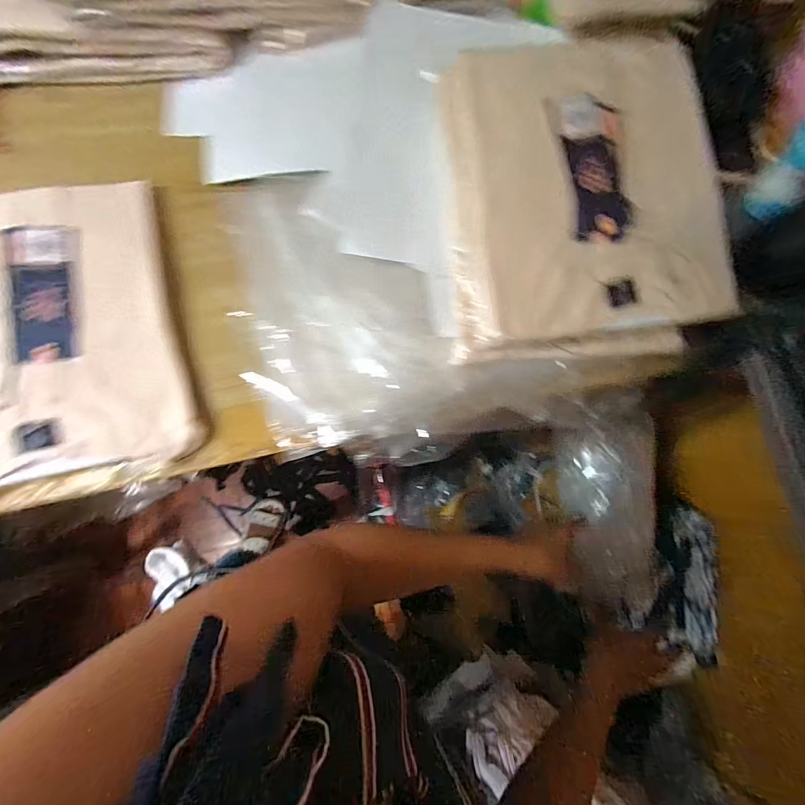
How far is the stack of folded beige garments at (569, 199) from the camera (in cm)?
33.9
